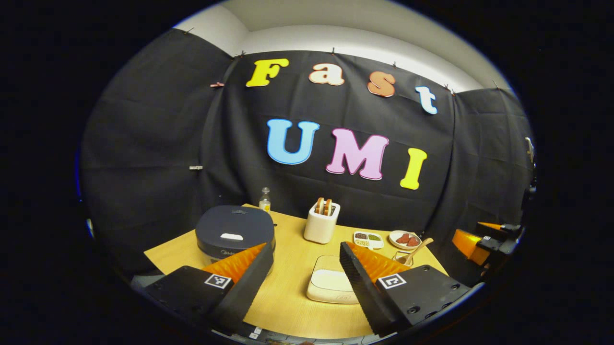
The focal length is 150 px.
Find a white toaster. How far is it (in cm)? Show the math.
Position in the image: (321, 223)
Edge pixels: (307, 217), (335, 225)
Size in the image = √((335 − 307)² + (225 − 217)²) = 29 px
Physical size ≈ 12.8 cm
Depth = focal length × physical size / size in the image = 150 × 12.8 / 29 = 66.2 cm
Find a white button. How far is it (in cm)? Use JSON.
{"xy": [231, 236], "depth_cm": 31.1}
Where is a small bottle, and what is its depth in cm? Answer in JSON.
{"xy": [264, 200], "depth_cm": 80.3}
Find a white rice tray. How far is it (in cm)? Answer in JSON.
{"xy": [330, 285], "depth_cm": 34.7}
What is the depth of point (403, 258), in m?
0.400
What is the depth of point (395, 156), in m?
0.853
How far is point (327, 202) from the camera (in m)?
0.682
